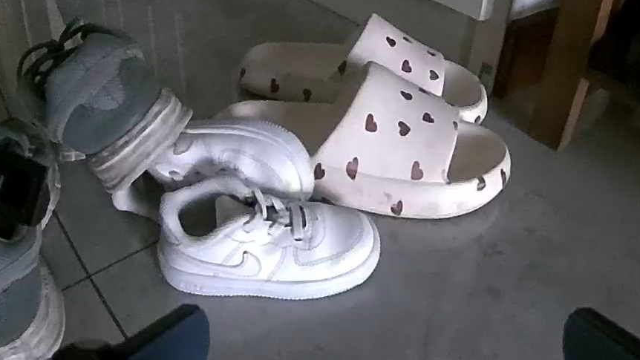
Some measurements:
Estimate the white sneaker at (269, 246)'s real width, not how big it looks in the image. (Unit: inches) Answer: 2.5 inches or so.
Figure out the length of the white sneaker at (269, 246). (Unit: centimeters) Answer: It comes to about 13.7 centimeters.
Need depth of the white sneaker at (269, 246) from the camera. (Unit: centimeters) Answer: The depth is 32.2 centimeters.
